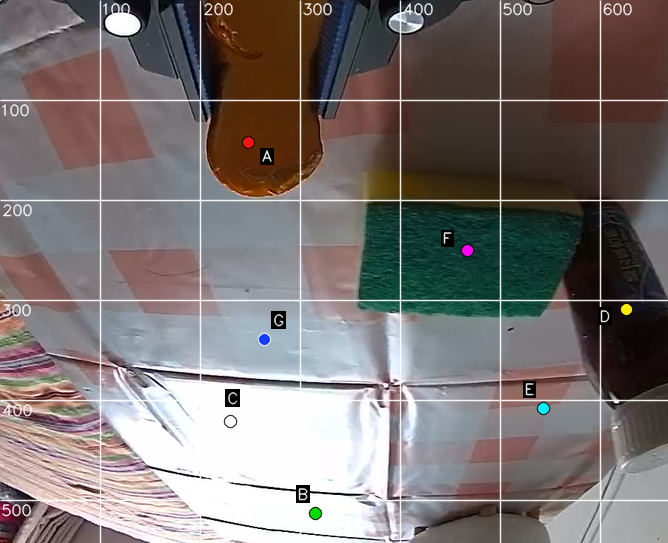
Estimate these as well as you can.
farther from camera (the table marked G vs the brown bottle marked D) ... the table
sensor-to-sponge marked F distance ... 17.1 cm
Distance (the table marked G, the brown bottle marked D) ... 20.5 cm
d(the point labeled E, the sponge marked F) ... 20.9 cm
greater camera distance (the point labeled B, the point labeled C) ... the point labeled B
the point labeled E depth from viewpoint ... 30.9 cm
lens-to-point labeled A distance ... 11.2 cm
